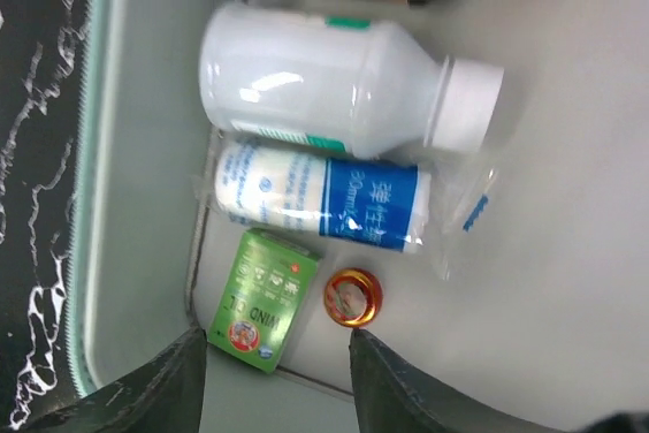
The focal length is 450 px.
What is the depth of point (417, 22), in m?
0.170
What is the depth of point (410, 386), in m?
0.093
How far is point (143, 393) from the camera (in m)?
0.090
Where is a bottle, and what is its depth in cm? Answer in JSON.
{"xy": [335, 83], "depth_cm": 14.5}
